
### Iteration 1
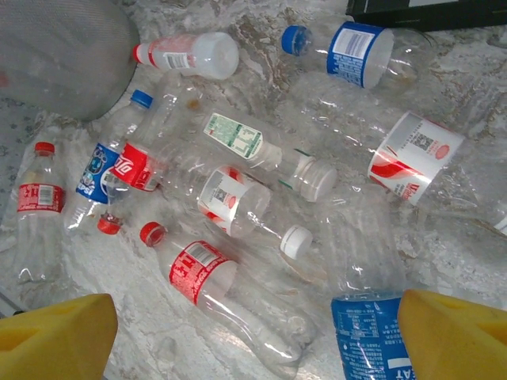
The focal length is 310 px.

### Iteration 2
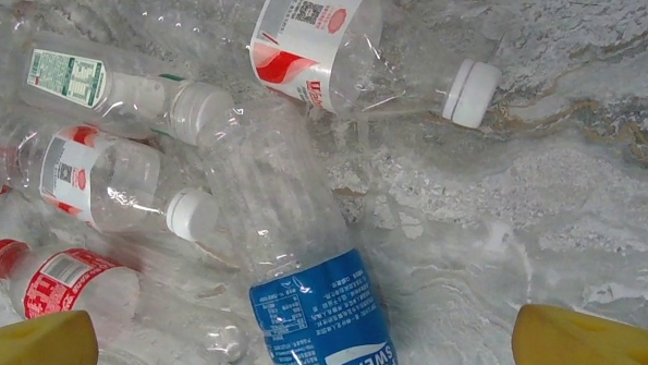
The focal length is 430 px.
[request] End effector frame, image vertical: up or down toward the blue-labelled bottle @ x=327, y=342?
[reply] down
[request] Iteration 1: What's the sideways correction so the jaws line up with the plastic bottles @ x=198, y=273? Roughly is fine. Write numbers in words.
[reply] left by six centimetres
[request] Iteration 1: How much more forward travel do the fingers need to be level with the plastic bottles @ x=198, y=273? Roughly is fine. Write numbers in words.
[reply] eighteen centimetres
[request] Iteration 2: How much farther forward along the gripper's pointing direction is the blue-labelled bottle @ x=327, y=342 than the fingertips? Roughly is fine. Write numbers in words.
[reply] eight centimetres
